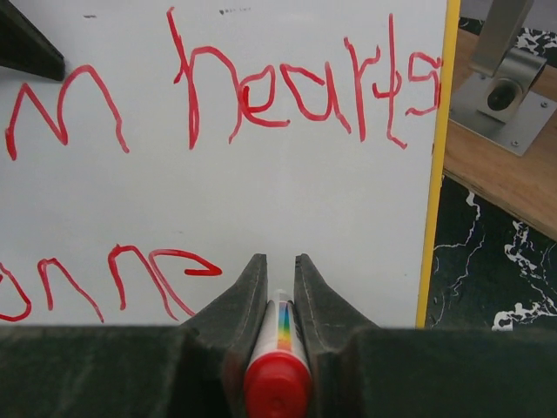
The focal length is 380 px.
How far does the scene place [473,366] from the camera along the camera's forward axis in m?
0.032

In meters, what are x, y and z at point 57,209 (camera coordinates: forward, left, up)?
(0.222, 0.129, 0.000)

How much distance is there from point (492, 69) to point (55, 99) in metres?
0.392

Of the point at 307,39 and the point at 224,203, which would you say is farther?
the point at 224,203

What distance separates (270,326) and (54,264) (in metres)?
0.202

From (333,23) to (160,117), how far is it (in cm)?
9.9

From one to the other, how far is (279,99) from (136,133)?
7.9cm

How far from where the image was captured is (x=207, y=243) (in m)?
0.229

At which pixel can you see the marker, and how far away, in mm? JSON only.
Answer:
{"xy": [278, 383], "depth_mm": 67}

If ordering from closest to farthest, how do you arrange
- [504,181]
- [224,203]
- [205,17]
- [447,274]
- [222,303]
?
[222,303] < [205,17] < [224,203] < [447,274] < [504,181]

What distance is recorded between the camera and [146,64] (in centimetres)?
18.9

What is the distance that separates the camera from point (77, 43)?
186mm

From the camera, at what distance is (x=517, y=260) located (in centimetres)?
33.9

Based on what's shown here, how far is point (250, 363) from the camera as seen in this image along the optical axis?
2.89 inches

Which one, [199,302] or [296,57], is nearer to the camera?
[296,57]

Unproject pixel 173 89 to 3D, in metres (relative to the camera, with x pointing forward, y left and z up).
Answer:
(0.193, 0.053, 0.061)

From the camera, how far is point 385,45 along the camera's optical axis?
0.603 ft

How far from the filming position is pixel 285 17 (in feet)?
0.588
